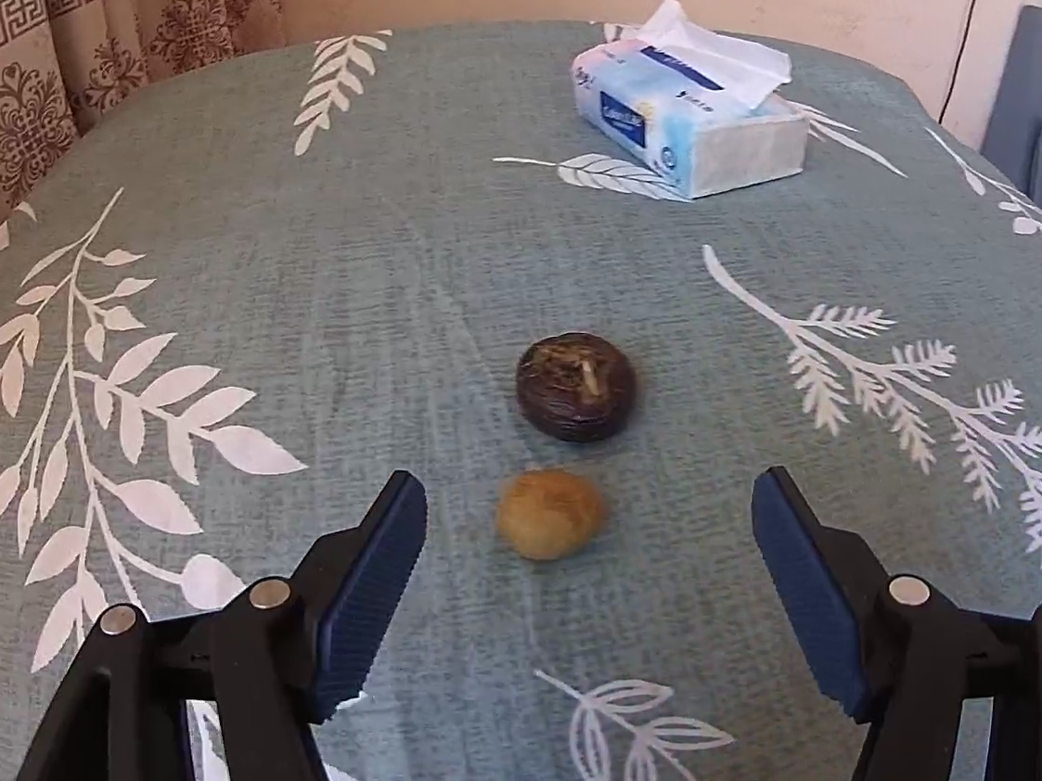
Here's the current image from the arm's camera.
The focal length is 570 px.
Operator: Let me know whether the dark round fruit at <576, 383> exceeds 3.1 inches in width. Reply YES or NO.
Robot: NO.
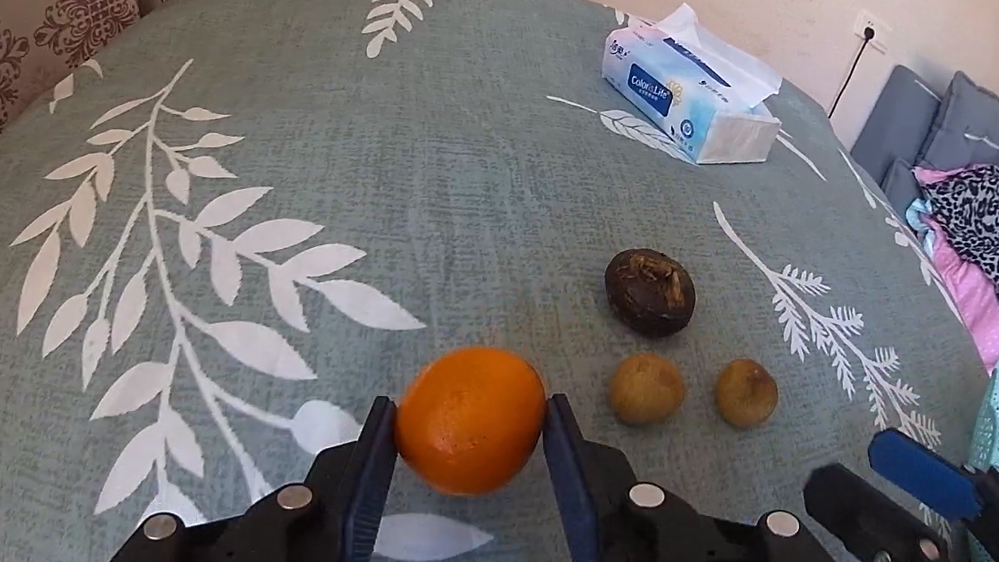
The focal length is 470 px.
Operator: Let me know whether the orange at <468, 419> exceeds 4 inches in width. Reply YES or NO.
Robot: NO.
